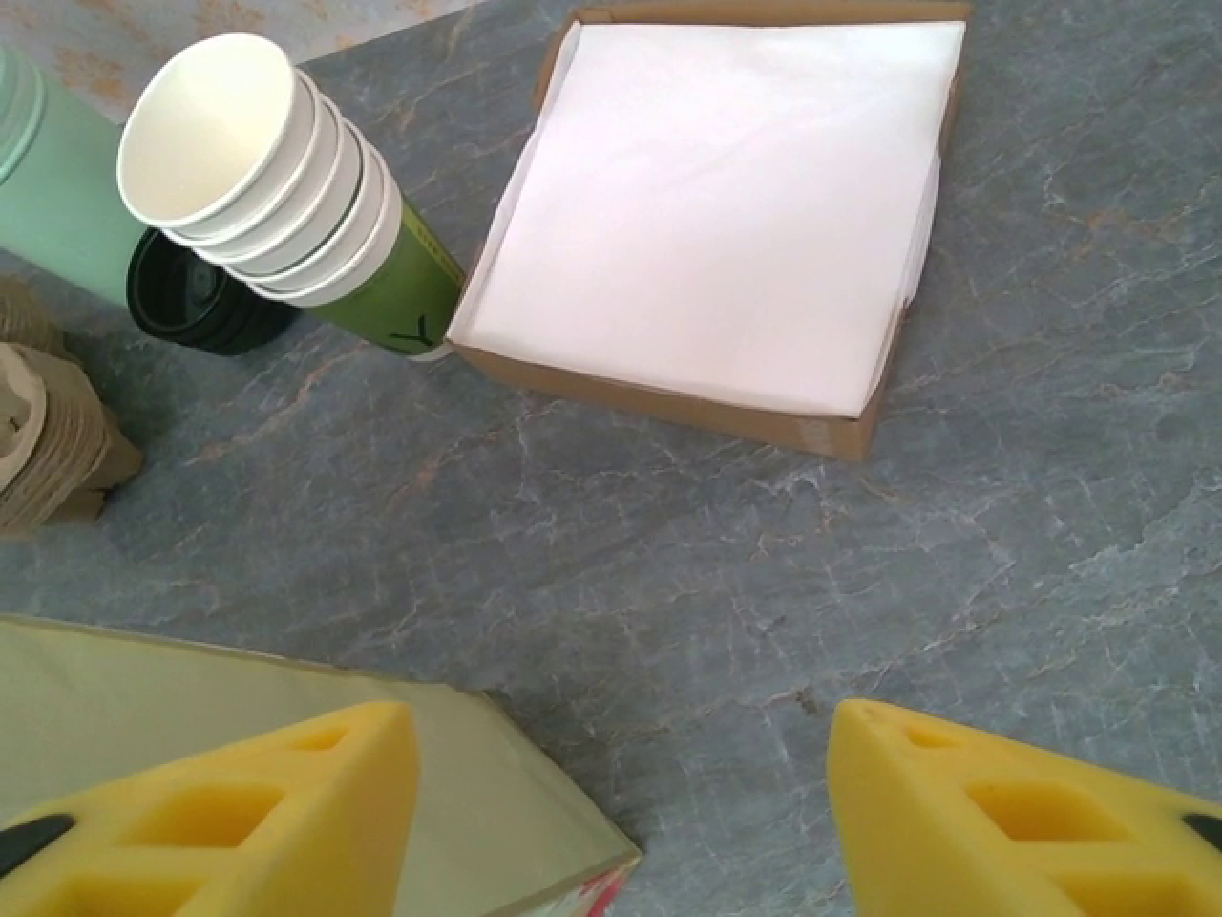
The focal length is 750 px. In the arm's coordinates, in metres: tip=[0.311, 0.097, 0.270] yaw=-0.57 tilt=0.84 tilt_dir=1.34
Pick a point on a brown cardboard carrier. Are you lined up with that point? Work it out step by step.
Brown cardboard carrier: pixel (842, 438)
Spot straight below the gripper: (822, 712)
Error right in the picture ≈ 0.021 m
Error up in the picture ≈ 0.112 m
Picture right, in the arm's axes = (cos(yaw), sin(yaw)) = (cos(-0.57), sin(-0.57)) = (0.842, -0.540)
Picture up, in the arm's axes = (-sin(yaw), cos(yaw)) = (0.540, 0.842)
Move = error right * picture right + error up * picture up = 0.021 * (0.842, -0.540) + 0.112 * (0.540, 0.842) = (0.078, 0.083) m
Target = tip + move = (0.311, 0.097) + (0.078, 0.083) = (0.389, 0.180) m
Length of the move = sqrt(0.078^2 + 0.083^2) = 0.114 m
Lined up (within 0.02 m)? 0.114 >= 0.02, so no
